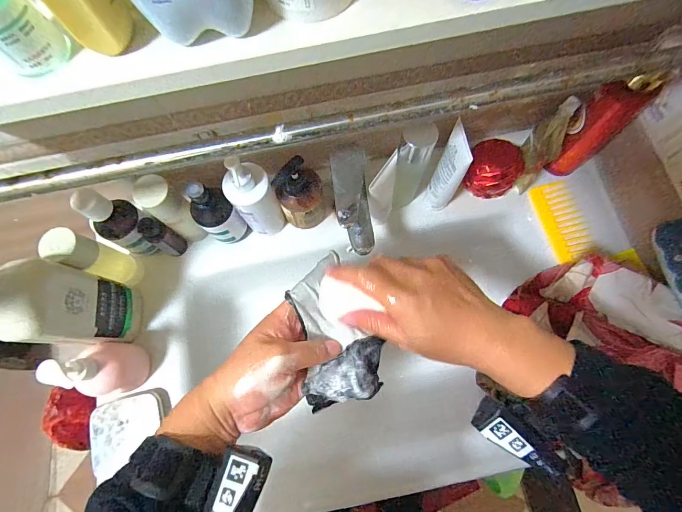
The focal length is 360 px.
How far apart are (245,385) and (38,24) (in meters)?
0.256

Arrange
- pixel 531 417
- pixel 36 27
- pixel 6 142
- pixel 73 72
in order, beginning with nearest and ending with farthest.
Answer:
pixel 36 27
pixel 73 72
pixel 531 417
pixel 6 142

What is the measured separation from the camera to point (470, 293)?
12.01 inches

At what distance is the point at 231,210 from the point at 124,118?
0.503ft

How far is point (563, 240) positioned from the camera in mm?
540

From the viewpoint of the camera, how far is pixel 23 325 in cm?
35.7

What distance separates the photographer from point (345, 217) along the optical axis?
0.409 m

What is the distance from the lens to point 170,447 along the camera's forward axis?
264 millimetres

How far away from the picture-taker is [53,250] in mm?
412

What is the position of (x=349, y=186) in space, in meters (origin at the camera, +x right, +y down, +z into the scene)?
(0.010, -0.082, 0.420)

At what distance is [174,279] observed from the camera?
577mm

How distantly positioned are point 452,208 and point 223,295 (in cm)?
41.6

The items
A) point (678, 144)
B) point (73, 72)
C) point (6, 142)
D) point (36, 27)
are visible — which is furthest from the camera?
point (678, 144)

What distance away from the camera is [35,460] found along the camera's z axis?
1.158 m

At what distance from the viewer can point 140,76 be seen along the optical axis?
21.3cm

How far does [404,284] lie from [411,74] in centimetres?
27.0

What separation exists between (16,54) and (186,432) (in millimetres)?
262

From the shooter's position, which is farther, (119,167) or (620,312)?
(620,312)

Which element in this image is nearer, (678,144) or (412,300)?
(412,300)

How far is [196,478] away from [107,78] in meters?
0.275

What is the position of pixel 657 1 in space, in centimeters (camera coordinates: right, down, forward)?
(30.4, -24.4, 34.1)

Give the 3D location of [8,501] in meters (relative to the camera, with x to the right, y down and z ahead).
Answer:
(-0.978, 0.722, 1.047)
